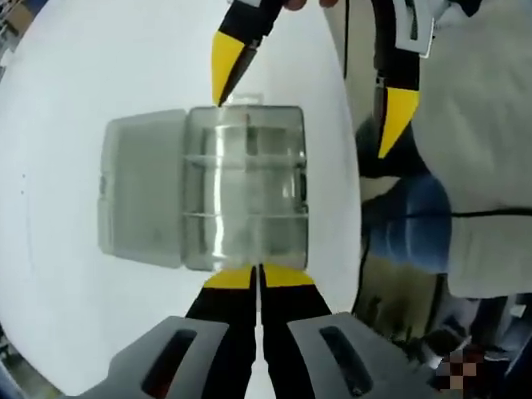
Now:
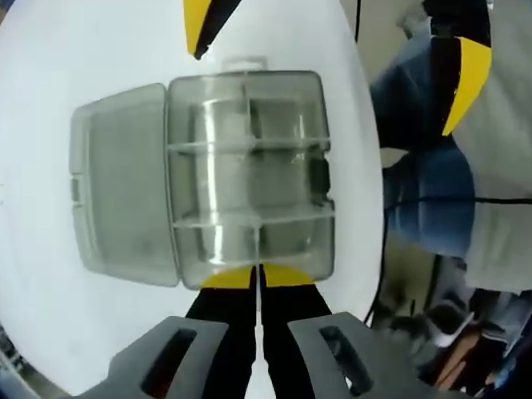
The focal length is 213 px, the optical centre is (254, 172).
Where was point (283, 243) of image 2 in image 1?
[271, 243]
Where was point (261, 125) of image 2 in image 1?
[257, 146]
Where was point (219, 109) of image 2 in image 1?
[227, 133]
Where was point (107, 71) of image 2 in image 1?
[136, 92]
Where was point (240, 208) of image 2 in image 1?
[239, 212]
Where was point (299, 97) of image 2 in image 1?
[288, 126]
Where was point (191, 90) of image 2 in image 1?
[206, 117]
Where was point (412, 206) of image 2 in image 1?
[400, 228]
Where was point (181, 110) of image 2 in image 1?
[197, 130]
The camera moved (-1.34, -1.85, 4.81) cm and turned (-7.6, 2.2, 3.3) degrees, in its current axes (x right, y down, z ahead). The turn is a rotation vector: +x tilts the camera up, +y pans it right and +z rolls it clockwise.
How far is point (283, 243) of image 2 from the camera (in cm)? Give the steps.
In image 1: (271, 243)
Lens distortion: small
With the camera's turn undone = (271, 243) rotated by (7.6, -2.2, -3.3) degrees = (265, 212)
Disparity in y = 212 - 243 = -31 px
Pixels from centre = 212 - 172 = 40 px
Depth = (focal length × move down - pixels from centre × move ahead) / disparity = (213 × (-1.85) - 40 × 4.81) / (-31) = (-394.05 - 192.4) / (-31) = -586.45 / (-31) = 18.9 cm
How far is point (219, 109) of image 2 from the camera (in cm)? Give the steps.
In image 1: (227, 133)
Lens distortion: small
With the camera's turn undone = (227, 133) rotated by (7.6, -2.2, -3.3) degrees = (214, 105)
Disparity in x = 214 - 219 = -5 px, too small to triangulate
Estimated depth ≈ 18.9 cm
